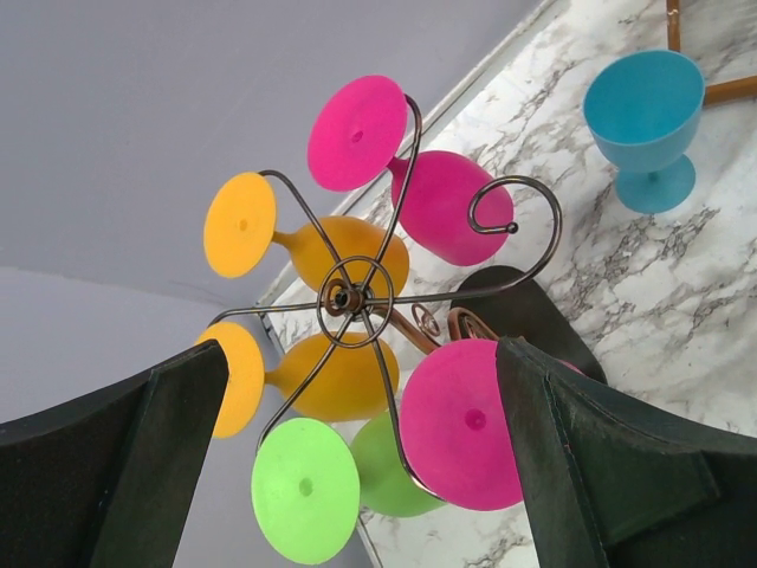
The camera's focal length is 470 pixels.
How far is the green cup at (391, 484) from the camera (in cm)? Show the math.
Actual size ≈ 7.1 cm
Edges: (359, 432), (411, 517)
Size in pixels = sqrt((411 - 359)^2 + (517 - 432)^2) = 100 px
Distance from the camera = focal length * actual size / size in pixels = 470 * 7.1 / 100 = 33.4 cm
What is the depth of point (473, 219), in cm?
23.4
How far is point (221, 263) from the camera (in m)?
0.326
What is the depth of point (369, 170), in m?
0.267
